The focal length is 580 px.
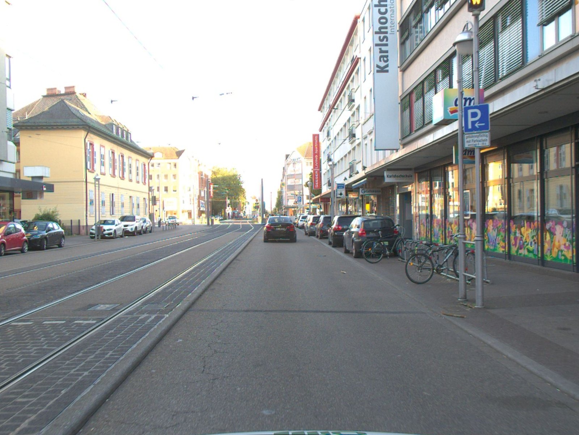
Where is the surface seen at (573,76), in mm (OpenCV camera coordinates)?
(4802, -2273, 9880)

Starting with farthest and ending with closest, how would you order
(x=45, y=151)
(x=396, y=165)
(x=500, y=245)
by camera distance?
(x=45, y=151) > (x=396, y=165) > (x=500, y=245)

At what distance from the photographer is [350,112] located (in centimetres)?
5132

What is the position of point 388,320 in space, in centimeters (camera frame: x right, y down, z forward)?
(148, 147, 876)

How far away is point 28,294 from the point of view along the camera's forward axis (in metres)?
11.6

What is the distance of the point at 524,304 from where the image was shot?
31.6 ft

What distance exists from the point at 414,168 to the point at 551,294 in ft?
56.9

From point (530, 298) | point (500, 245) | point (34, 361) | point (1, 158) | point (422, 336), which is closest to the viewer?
point (34, 361)

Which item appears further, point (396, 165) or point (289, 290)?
point (396, 165)

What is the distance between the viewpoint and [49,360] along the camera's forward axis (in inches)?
242

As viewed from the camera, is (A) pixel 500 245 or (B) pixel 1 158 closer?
(A) pixel 500 245

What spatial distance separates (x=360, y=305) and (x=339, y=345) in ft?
10.5

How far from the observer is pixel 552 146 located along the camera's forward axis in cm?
1423

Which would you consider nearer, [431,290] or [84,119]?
[431,290]

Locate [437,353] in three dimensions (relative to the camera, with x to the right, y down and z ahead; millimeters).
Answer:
(1706, 1495, 6733)

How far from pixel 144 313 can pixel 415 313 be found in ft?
14.0

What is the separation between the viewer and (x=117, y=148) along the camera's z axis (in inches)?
2391

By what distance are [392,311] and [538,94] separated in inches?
200

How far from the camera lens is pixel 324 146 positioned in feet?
261

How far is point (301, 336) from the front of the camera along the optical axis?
7654mm

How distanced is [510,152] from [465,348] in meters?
11.0

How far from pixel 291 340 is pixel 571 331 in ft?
11.8

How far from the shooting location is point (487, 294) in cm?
1092
